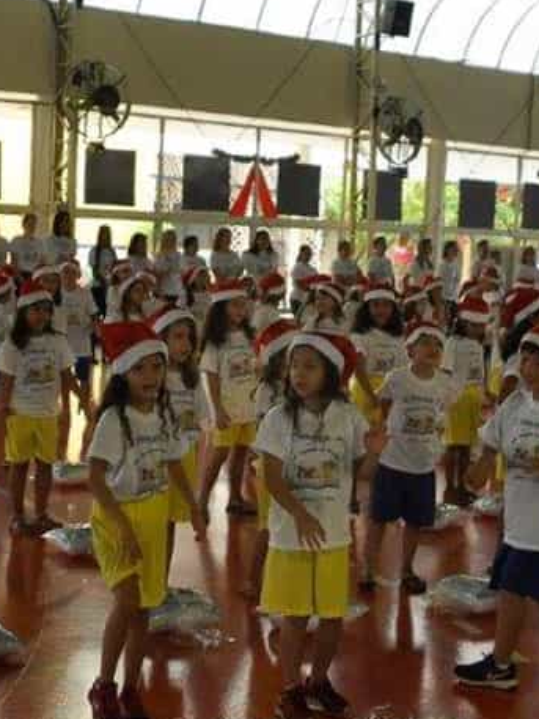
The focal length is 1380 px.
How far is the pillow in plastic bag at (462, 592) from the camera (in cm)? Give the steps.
Edge pixels: (428, 594), (496, 594)
True size ≈ 34.9 cm
Size in pixels = 496 - 428 = 68 px
Depth = focal length · true size / size in pixels = 1380 · 34.9 / 68 = 708.3 cm
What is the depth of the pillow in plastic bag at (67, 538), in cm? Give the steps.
Edge pixels: (42, 537), (92, 537)
True size ≈ 28.7 cm
Size in pixels = 92 - 42 = 50 px
Depth = focal length · true size / size in pixels = 1380 · 28.7 / 50 = 792.1 cm
